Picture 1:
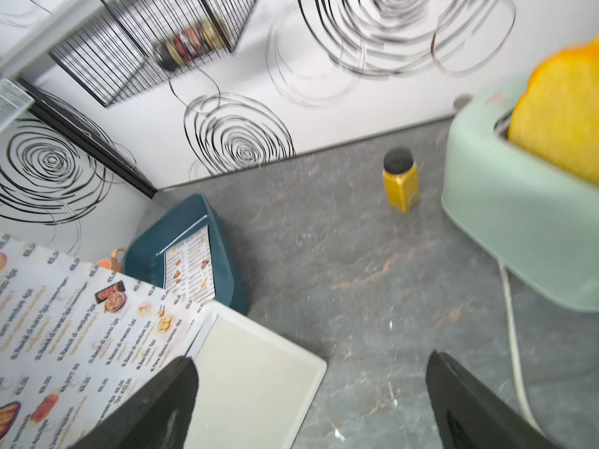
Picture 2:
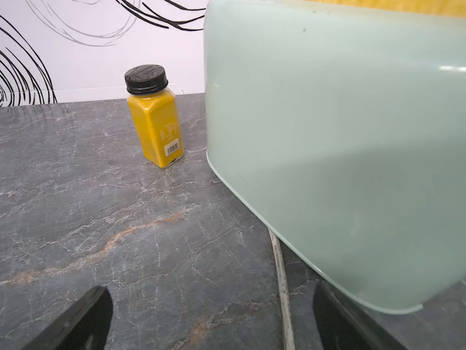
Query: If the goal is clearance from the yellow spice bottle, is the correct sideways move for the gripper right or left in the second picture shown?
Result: right
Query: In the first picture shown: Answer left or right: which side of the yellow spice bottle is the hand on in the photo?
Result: left
